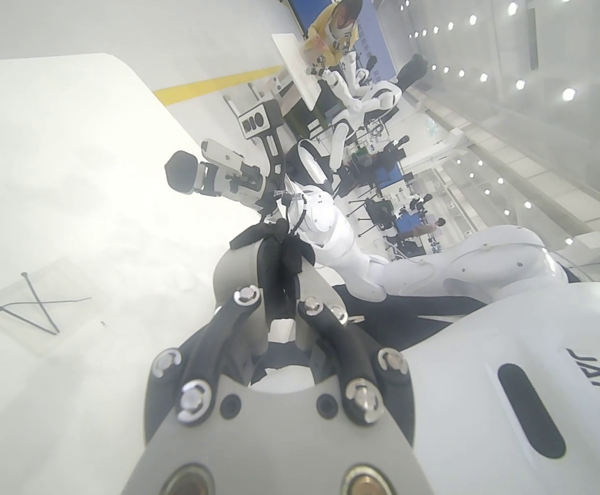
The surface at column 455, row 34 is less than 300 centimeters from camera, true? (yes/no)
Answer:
no
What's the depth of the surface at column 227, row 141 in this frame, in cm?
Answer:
190 centimeters
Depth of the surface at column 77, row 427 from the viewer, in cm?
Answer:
29 centimeters
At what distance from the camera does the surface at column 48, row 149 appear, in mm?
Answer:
351 millimeters
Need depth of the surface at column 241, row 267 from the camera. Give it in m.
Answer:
0.11 meters
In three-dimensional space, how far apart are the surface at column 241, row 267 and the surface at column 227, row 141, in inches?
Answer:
83 inches
